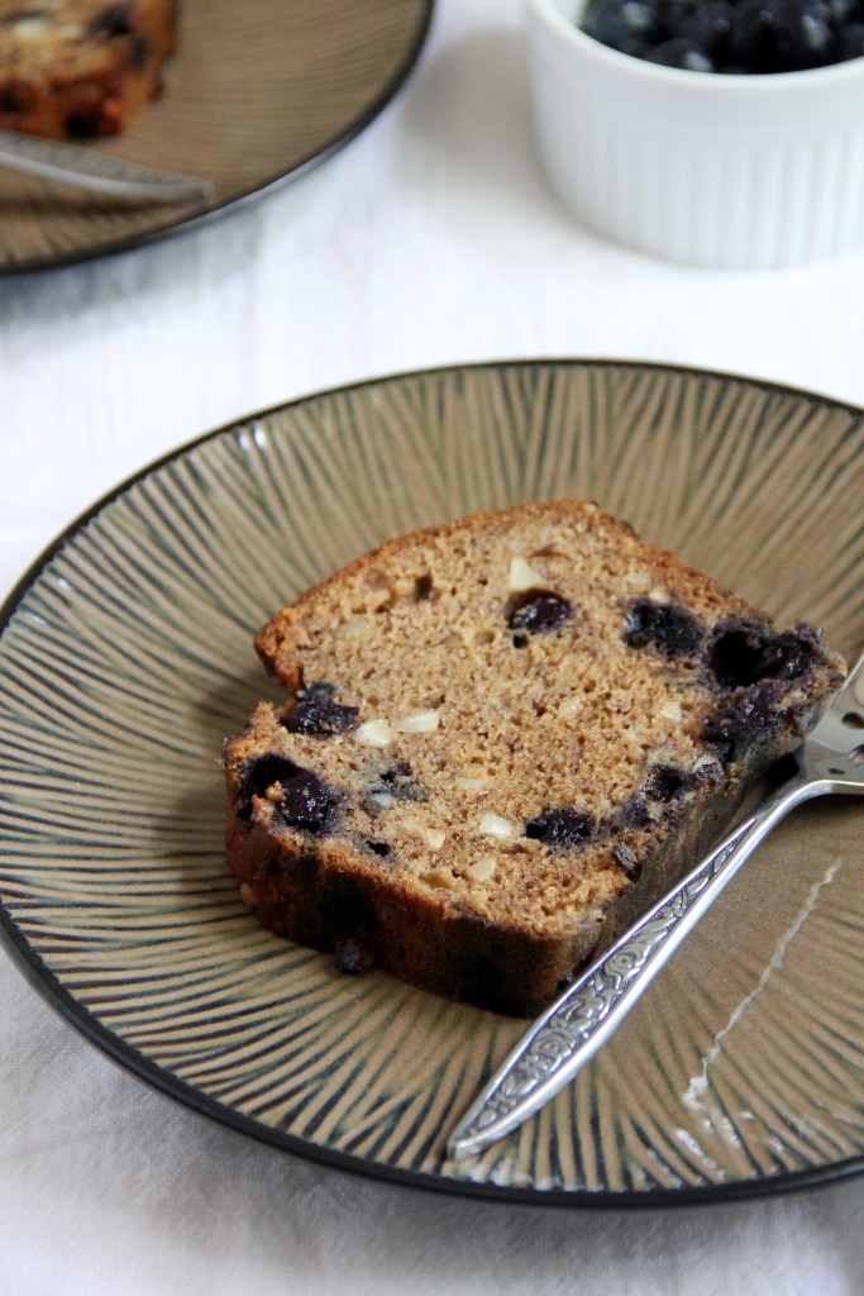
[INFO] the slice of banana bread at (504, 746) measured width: 9.8 cm
